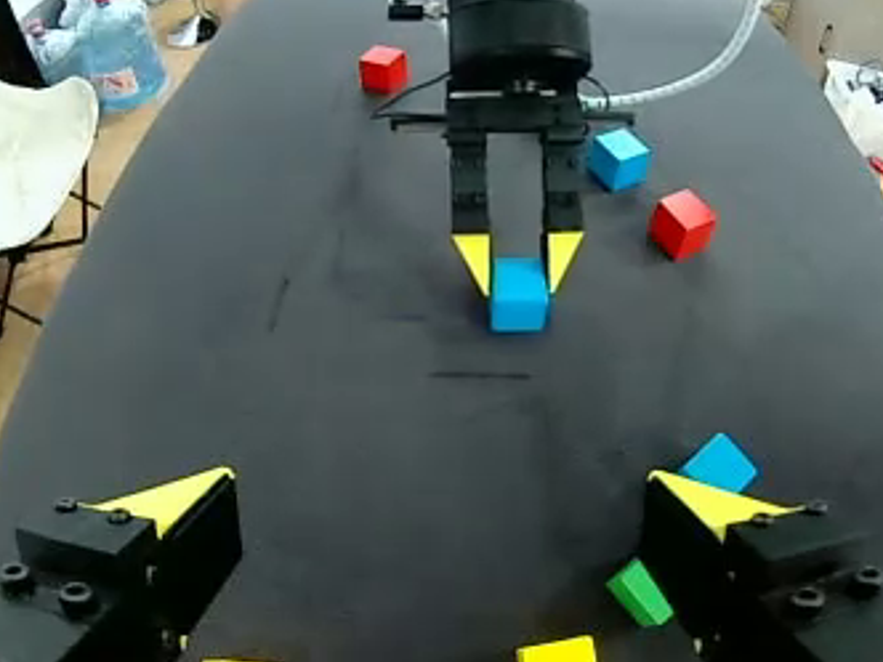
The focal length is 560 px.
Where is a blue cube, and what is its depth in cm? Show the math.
Location: (522, 283)
Endpoints: (519, 259), (519, 331)
Apparent span = 331 - 259 = 72 px
Actual span ≈ 4.1 cm
Distance = focal length · actual span / apparent span = 560 · 4.1 / 72 = 31.9 cm
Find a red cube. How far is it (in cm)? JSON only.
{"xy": [682, 224], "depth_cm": 33.2}
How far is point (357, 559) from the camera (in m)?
0.25
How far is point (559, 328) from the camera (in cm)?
32.5
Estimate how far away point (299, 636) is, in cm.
22.1
